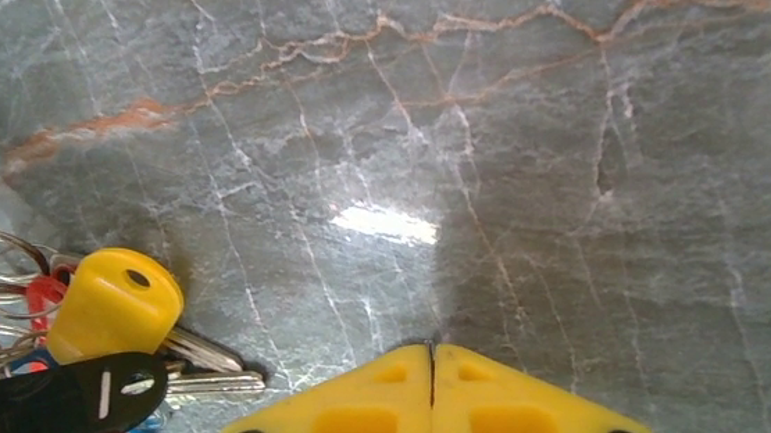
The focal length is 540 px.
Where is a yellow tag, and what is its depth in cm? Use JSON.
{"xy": [121, 304], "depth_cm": 11.3}
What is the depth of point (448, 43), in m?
0.08
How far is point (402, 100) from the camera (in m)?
0.09
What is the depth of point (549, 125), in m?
0.08
